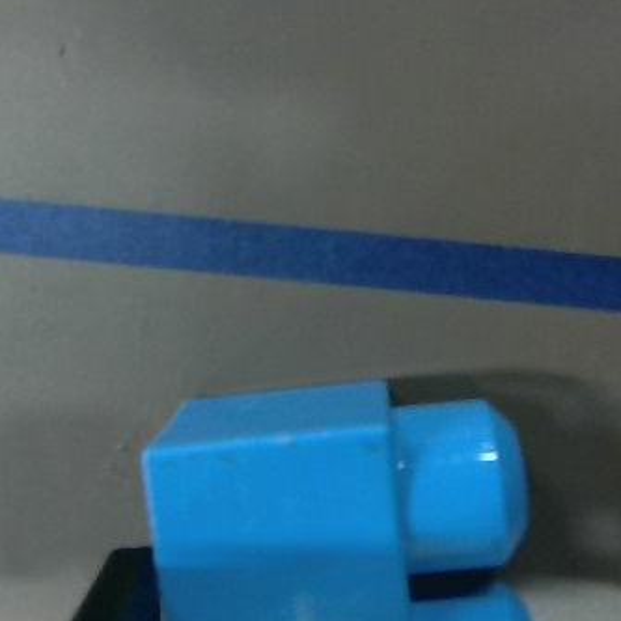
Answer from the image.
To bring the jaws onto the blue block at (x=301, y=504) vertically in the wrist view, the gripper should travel 2.3 centimeters up.
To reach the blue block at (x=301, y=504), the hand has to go left.
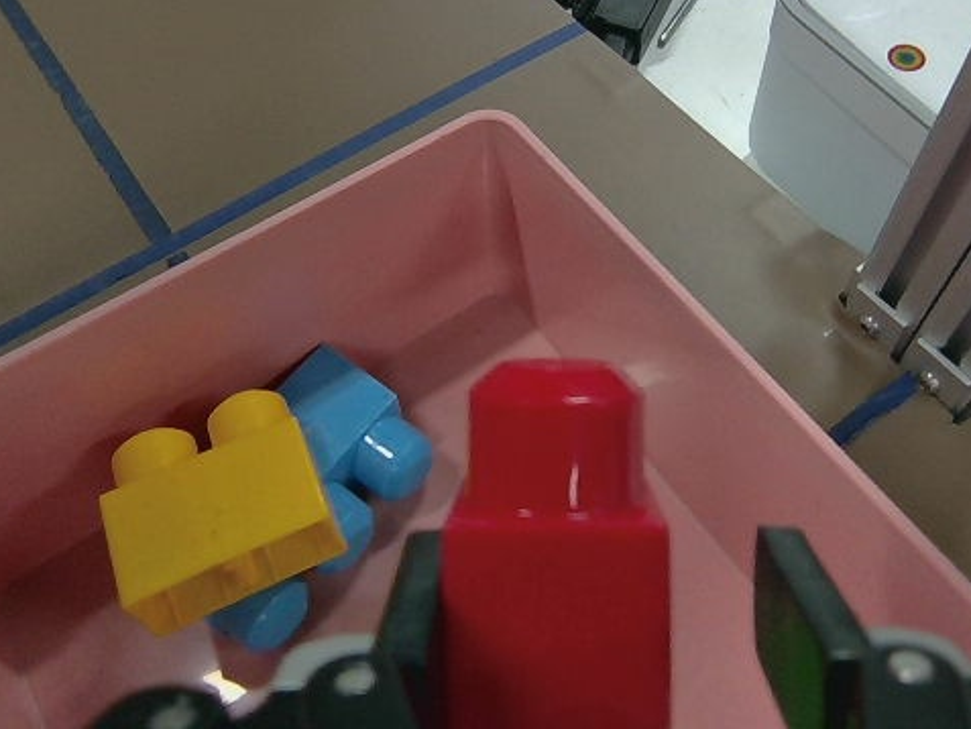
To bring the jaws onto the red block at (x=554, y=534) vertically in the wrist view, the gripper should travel 2.0 centimeters up.
